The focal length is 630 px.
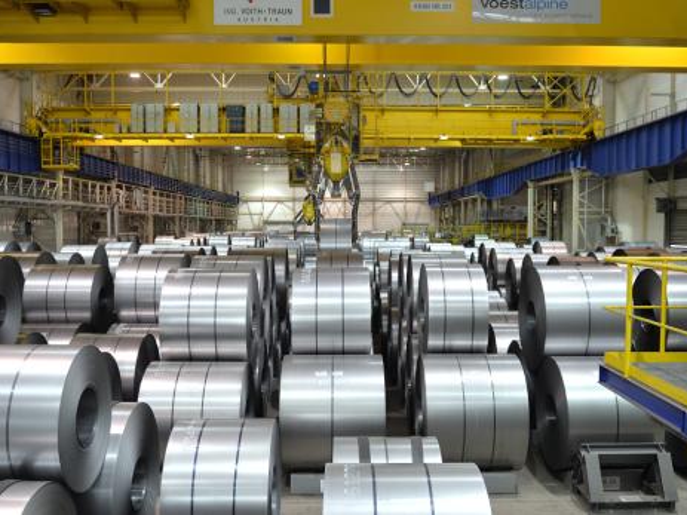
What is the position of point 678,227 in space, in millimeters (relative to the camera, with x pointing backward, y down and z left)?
(-17727, -838, -9479)

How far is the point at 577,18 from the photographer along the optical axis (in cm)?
740

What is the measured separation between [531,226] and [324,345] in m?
20.2

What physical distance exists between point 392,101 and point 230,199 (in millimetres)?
17878

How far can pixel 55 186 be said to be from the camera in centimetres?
2137

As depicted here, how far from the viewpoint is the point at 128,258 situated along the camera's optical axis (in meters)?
8.05

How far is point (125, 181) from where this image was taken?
90.5ft

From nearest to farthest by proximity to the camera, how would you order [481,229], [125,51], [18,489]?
[18,489] < [125,51] < [481,229]

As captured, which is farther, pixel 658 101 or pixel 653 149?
pixel 658 101

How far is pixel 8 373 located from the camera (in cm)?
349

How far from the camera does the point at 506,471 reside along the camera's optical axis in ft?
18.4

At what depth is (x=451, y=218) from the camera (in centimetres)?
4071

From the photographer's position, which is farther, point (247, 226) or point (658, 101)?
point (247, 226)

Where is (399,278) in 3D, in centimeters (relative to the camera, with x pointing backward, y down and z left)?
(-953, 31, -85)

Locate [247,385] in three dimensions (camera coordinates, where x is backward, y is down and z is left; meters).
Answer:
(-5.61, 1.13, 0.86)

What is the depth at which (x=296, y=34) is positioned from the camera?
753cm

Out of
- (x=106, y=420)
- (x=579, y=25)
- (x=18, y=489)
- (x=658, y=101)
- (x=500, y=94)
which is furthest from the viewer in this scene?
(x=500, y=94)

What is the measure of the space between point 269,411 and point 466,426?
2.87 metres

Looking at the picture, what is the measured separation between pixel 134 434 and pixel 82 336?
2.56 meters

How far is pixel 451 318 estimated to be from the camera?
636 centimetres

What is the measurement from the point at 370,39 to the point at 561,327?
4.11 metres

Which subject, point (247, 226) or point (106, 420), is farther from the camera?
point (247, 226)

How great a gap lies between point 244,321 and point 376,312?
504 centimetres
